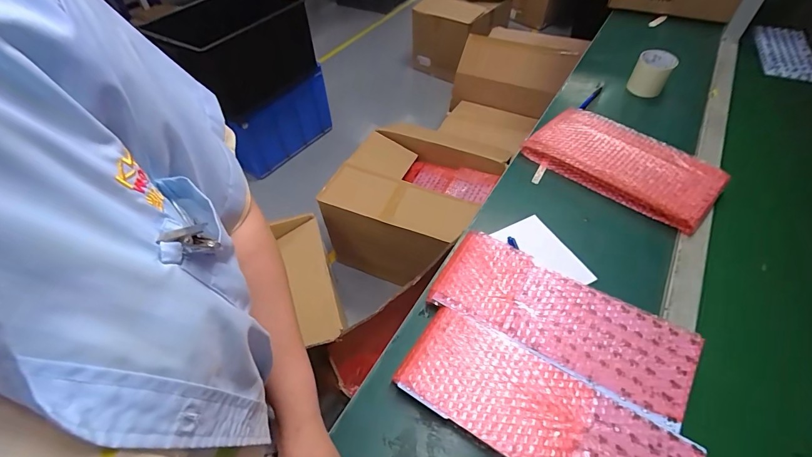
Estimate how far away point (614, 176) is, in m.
0.675
